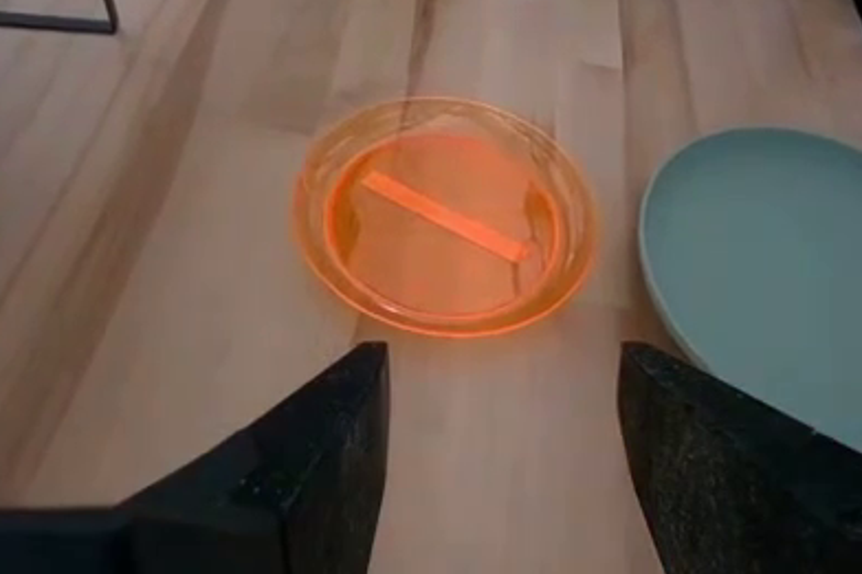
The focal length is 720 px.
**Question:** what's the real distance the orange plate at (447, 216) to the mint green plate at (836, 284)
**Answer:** Approx. 21.8 cm

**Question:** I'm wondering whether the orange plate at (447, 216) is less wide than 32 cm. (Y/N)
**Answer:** Y

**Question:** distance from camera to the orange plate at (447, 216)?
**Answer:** Approx. 39.0 cm

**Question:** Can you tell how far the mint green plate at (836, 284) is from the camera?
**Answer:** Approx. 39.0 cm

